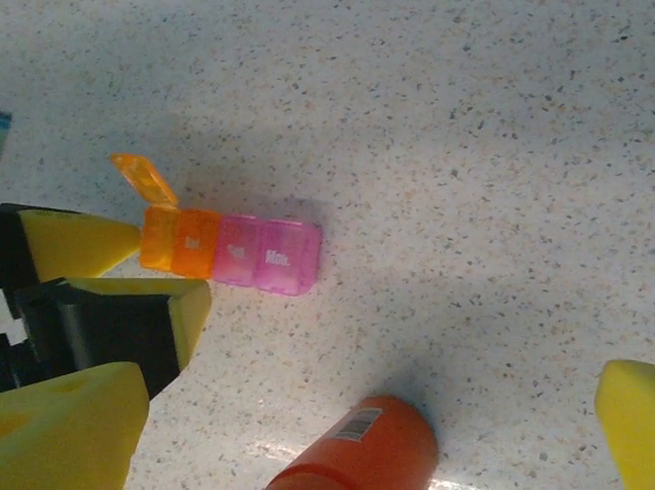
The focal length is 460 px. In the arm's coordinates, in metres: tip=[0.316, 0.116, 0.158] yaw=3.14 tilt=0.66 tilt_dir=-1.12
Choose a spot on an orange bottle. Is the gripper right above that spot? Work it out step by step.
Orange bottle: pixel (380, 448)
Where the gripper would land: (463, 318)
Error right in the image: about -0.027 m
Error up in the image: about -0.048 m
Image right, in the arm's axes = (cos(yaw), sin(yaw)) = (cos(3.14), sin(3.14)) = (-1.000, 0.002)
Image up, in the arm's axes = (-sin(yaw), cos(yaw)) = (-0.002, -1.000)
Move = error right * image right + error up * image up = -0.027 * (-1.000, 0.002) + (-0.048) * (-0.002, -1.000) = (0.027, 0.048) m
Goal = tip + move = (0.316, 0.116) + (0.027, 0.048) = (0.343, 0.164) m
Distance to move = sqrt(0.027^2 + 0.048^2) = 0.055 m
Lined up (within 0.02 m)? 0.055 >= 0.02, so no
